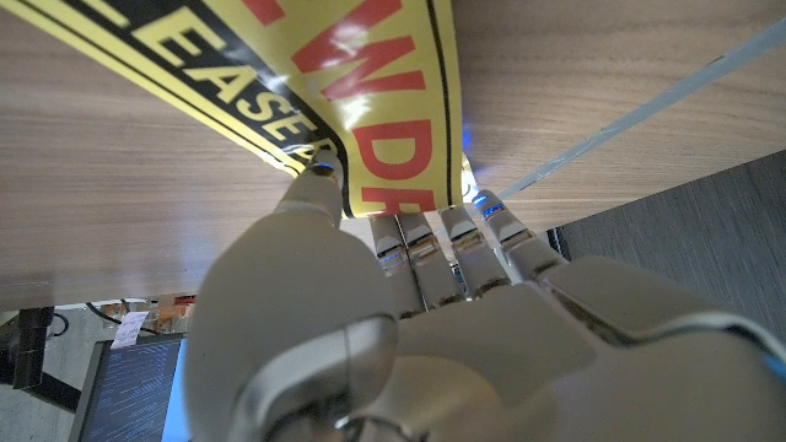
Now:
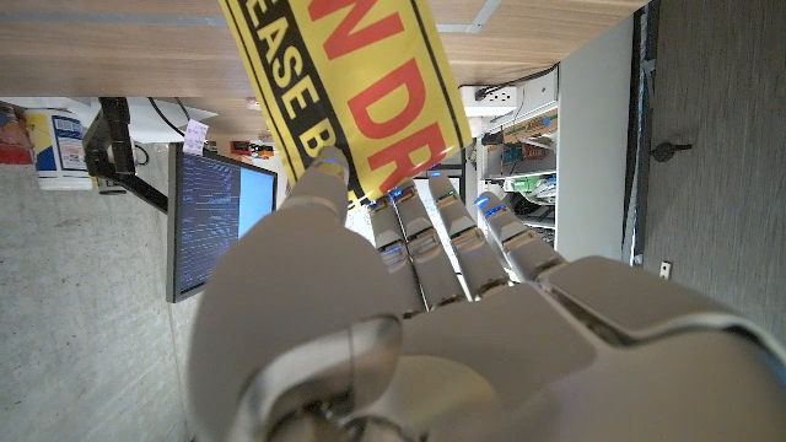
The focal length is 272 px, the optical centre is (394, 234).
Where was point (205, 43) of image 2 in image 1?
[157, 278]
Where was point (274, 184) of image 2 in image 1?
hidden
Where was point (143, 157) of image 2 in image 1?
[60, 326]
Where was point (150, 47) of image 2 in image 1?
[95, 285]
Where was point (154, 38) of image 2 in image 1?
[100, 282]
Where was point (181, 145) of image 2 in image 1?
[110, 342]
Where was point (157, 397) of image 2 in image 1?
out of view
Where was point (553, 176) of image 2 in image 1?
hidden
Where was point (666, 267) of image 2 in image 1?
hidden
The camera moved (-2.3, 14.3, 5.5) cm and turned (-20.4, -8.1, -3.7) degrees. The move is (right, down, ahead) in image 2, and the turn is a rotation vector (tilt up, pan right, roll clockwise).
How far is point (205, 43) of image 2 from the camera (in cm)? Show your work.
In image 1: (157, 278)
Lens distortion: small, but non-square pixels can throw off triangulation
Depth by eye ~ 40.7 cm
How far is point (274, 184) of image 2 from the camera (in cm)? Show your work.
In image 1: hidden, so can't triangulate
Depth by eye ~ 122.7 cm
